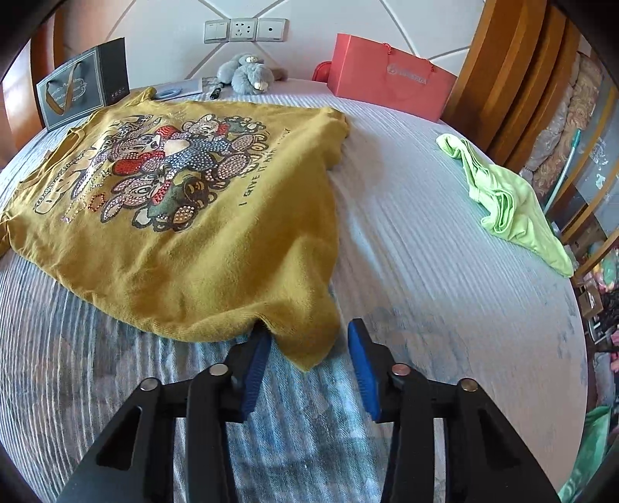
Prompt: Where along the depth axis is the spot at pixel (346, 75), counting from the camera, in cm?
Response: 36.6 centimeters.

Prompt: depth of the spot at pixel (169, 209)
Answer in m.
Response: 0.165 meters.

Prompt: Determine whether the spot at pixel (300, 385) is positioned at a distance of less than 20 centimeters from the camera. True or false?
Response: True.

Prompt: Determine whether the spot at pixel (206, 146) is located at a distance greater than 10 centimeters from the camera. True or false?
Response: True.

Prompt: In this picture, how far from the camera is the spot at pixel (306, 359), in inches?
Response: 4.8 inches.

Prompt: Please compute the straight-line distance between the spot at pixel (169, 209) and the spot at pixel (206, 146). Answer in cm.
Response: 10.6 centimeters.

